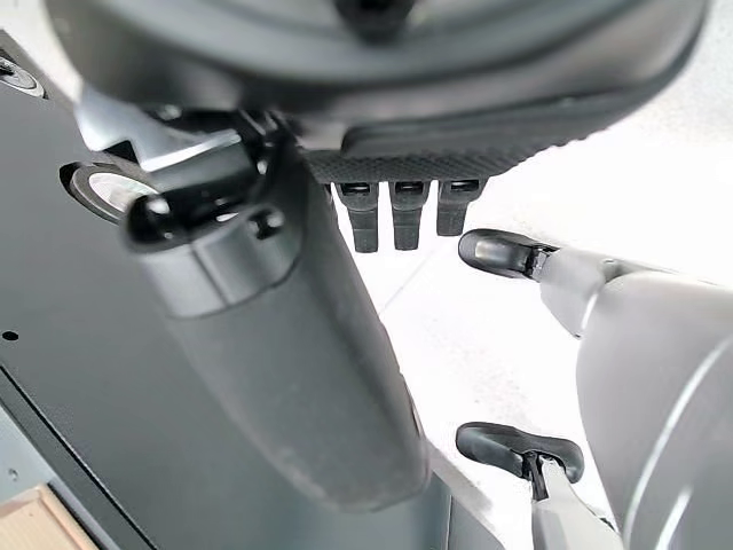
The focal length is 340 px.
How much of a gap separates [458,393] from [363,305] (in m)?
0.579

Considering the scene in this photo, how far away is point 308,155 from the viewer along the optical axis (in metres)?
0.075

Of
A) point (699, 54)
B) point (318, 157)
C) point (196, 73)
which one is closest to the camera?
point (196, 73)

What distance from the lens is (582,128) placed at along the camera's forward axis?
0.064 meters

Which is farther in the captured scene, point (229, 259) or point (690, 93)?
point (690, 93)

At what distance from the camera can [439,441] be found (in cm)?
61.6

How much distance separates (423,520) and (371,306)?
0.527 meters

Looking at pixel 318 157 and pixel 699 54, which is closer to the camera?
pixel 318 157

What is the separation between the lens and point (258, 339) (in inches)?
2.39

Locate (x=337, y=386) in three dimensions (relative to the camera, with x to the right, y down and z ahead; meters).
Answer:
(-0.006, 0.021, 0.071)

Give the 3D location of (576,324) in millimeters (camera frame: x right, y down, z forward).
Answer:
(189, 36, 307)

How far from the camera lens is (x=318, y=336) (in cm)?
6.5

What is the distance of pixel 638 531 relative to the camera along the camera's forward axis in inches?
5.04

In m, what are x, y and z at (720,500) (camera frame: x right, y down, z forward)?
(0.114, 0.069, 0.107)

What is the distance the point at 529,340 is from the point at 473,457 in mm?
221

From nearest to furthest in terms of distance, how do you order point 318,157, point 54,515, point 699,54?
point 318,157
point 54,515
point 699,54

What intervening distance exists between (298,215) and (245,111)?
1.8 cm

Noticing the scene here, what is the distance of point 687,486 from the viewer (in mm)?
118

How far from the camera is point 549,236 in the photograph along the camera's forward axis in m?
0.542

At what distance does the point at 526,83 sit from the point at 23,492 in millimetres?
393

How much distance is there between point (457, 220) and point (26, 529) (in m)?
0.363

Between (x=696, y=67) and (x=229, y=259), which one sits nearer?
(x=229, y=259)

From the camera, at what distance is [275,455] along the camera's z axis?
75 millimetres
